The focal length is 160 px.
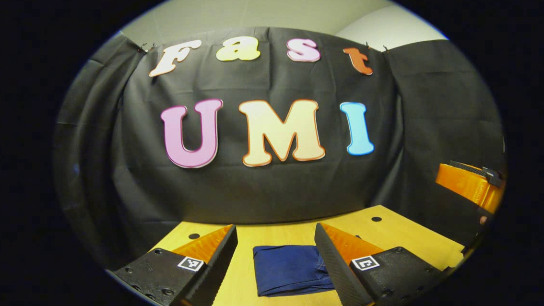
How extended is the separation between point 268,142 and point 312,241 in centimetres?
49.2

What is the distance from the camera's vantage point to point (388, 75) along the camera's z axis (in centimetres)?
67.3

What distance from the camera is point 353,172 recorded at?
0.663 m

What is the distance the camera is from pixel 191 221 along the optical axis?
65.2cm

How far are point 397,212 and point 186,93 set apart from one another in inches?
57.09

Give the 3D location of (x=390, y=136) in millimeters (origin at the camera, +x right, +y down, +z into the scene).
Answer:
(685, -122, 696)

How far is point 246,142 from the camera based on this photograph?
2.058 ft

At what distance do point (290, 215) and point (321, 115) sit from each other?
0.546 m

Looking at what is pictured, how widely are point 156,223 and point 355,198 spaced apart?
1145 millimetres

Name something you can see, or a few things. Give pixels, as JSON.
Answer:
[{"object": "light yellow wooden table", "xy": [402, 235]}]

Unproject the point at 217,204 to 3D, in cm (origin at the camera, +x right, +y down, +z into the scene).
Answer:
(-25.7, 26.5, 64.3)

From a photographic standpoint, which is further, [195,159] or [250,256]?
[195,159]

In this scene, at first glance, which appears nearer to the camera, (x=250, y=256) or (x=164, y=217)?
(x=250, y=256)

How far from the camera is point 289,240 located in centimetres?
51.9

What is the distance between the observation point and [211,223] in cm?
66.1

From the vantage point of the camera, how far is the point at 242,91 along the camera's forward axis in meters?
0.621

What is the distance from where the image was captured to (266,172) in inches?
25.13
